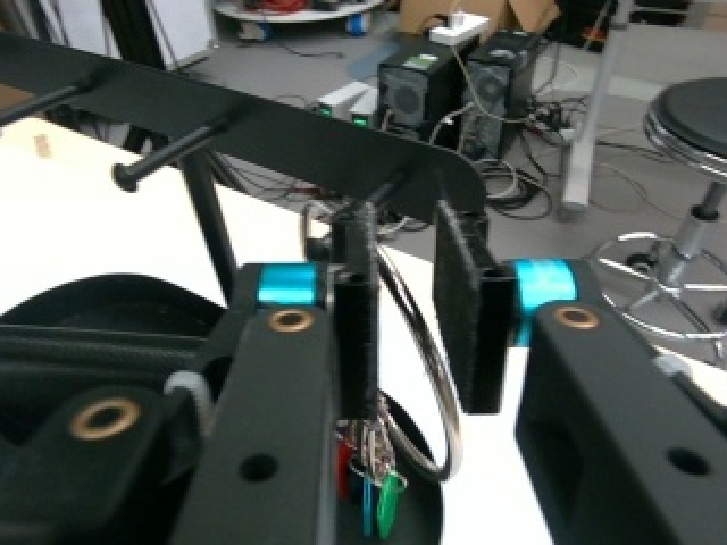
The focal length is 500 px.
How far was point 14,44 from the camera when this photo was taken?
0.195m

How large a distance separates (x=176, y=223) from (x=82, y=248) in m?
0.075

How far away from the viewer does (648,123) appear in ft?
2.750

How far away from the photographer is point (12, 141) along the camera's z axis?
0.556 meters

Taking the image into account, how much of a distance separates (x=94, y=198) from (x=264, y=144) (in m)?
0.365

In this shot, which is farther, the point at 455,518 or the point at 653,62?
the point at 653,62

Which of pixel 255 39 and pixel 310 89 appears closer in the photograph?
pixel 310 89

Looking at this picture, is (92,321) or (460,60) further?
(460,60)

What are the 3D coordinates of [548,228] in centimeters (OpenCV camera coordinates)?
(54.0, -13.0, 143.9)

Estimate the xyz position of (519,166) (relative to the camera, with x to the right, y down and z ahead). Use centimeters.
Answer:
(52.7, -35.9, 167.2)

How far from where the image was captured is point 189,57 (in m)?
2.216

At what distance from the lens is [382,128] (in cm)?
156.3

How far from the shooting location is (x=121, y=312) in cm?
34.3

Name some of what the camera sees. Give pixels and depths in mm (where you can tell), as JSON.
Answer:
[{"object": "key ring", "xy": [428, 359]}, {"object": "key tags", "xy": [366, 482]}, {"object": "rack bar", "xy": [226, 121], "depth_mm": 161}]

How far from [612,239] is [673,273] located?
27.7 centimetres

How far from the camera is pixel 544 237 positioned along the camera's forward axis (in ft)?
4.614

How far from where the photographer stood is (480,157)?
1635mm

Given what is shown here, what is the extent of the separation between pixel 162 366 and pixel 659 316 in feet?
4.069
